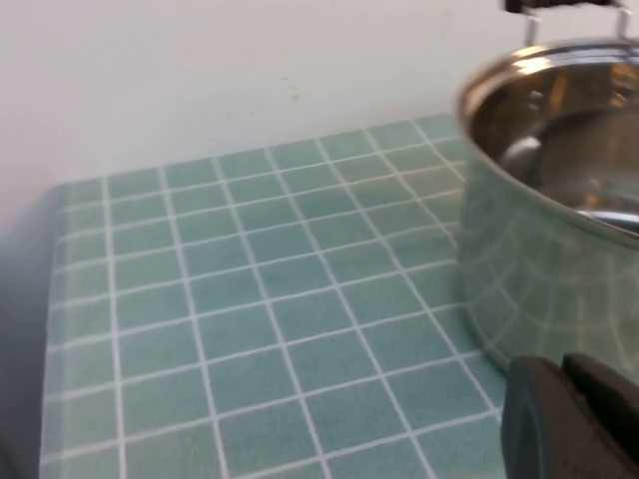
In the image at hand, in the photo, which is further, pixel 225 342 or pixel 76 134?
pixel 76 134

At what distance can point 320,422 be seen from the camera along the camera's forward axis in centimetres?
34.0

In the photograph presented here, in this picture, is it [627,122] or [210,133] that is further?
[210,133]

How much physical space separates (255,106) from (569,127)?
28.3 cm

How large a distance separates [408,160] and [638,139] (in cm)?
20.7

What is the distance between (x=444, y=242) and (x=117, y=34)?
31.4 cm

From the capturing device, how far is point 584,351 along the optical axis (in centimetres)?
30.2

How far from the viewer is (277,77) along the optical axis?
561 millimetres

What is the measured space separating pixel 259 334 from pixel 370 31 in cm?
32.0

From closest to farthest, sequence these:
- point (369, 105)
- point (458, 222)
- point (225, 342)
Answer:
point (225, 342), point (458, 222), point (369, 105)

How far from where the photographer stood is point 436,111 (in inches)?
25.24

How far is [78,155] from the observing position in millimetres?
544

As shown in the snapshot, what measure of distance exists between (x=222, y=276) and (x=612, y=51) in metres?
0.305

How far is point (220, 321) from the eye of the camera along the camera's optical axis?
407mm

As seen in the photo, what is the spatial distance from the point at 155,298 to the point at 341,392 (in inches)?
6.06

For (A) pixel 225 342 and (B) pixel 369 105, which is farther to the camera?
(B) pixel 369 105

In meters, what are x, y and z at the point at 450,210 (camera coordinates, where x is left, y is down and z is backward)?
(-0.114, -0.031, -0.510)

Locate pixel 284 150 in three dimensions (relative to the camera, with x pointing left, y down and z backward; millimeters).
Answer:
(32, -97, -598)

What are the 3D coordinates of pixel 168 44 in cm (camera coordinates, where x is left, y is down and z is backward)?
(12.5, -17.2, -51.2)

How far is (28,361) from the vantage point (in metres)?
0.660

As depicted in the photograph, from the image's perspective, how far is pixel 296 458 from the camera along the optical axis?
0.322 metres

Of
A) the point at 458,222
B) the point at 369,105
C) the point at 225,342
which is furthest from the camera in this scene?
the point at 369,105

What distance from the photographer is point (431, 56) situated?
59.9 centimetres
